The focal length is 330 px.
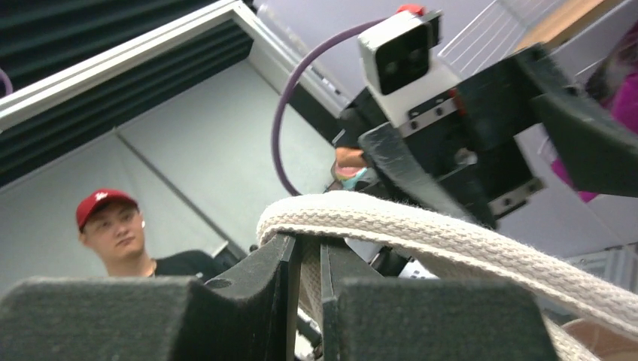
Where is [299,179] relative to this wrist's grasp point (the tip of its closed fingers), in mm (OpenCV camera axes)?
(-225, -16, 2861)

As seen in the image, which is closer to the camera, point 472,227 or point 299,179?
point 472,227

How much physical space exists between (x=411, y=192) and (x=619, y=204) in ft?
1.925

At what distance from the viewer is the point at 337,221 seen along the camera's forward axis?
104mm

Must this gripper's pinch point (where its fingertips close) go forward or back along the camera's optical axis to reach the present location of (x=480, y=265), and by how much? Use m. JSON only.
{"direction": "back", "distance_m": 0.058}

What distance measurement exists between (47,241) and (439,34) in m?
3.000

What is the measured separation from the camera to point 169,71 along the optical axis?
8.946 ft

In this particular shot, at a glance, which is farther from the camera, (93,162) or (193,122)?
(193,122)

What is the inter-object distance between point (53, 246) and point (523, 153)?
9.837 feet

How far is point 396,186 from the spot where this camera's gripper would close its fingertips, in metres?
0.074

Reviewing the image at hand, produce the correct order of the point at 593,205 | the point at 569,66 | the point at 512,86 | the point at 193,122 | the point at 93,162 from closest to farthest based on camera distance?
the point at 512,86 → the point at 569,66 → the point at 593,205 → the point at 93,162 → the point at 193,122

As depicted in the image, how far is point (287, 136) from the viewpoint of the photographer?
10.293 ft

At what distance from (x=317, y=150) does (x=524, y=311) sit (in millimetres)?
3150

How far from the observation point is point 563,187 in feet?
1.978

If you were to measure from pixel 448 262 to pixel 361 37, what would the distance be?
168mm

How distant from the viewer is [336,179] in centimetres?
302.7

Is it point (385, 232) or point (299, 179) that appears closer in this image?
point (385, 232)

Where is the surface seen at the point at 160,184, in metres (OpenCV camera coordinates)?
(-1.349, 0.046, 2.668)

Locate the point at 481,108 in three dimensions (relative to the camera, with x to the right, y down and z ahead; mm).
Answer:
(105, -47, 218)

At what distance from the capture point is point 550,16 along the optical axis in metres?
0.448

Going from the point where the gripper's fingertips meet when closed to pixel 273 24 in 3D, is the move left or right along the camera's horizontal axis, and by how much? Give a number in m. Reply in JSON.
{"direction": "left", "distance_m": 0.124}

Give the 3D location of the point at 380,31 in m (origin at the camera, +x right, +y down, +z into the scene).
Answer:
(0.036, -0.096, 0.211)

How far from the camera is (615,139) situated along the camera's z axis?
0.555 feet

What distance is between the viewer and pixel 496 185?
0.759 feet

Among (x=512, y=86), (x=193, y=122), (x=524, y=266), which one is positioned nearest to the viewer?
(x=524, y=266)

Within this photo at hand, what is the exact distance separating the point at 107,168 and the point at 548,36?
3.010m

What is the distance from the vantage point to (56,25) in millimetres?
1818
